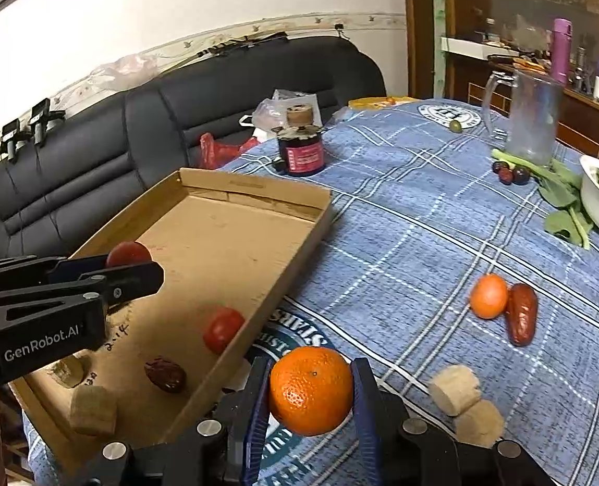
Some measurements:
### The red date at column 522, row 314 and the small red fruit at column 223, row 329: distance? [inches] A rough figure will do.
Approx. 8 in.

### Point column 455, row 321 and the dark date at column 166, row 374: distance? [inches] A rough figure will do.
Approx. 8 in.

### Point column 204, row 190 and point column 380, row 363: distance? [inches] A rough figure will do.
Approx. 11 in.

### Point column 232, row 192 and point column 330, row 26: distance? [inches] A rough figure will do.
Approx. 53 in.

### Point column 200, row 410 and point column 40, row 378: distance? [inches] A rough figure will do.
Approx. 7 in.

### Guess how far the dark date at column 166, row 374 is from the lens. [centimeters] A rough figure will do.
Approx. 18 cm.

